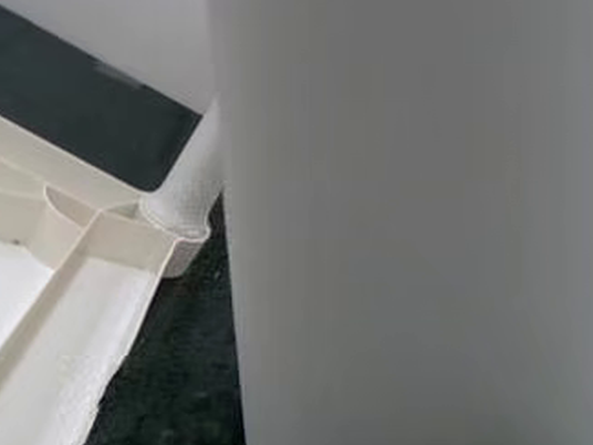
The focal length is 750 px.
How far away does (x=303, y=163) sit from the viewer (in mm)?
62

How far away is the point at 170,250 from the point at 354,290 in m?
0.48

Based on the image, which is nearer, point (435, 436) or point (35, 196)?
point (435, 436)

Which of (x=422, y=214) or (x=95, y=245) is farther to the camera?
(x=95, y=245)

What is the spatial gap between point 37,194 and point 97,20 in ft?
1.27

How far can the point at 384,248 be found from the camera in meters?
0.06

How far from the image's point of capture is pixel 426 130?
58 mm

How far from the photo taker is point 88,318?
45.0 centimetres

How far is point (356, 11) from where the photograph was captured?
0.182ft

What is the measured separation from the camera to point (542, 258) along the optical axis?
0.197ft

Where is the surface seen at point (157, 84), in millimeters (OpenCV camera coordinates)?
(-159, -159, 855)

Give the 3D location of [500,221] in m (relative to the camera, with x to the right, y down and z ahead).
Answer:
(0.017, 0.000, 0.059)

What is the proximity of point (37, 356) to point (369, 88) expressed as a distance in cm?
37.7

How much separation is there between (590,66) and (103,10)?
0.84m

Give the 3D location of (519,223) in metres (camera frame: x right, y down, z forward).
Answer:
(0.018, 0.000, 0.059)

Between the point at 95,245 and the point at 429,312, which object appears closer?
the point at 429,312

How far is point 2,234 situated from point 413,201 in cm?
46.5

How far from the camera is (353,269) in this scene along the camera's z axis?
0.204 ft

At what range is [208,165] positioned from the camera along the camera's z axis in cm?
55.5

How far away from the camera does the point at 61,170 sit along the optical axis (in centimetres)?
54.3
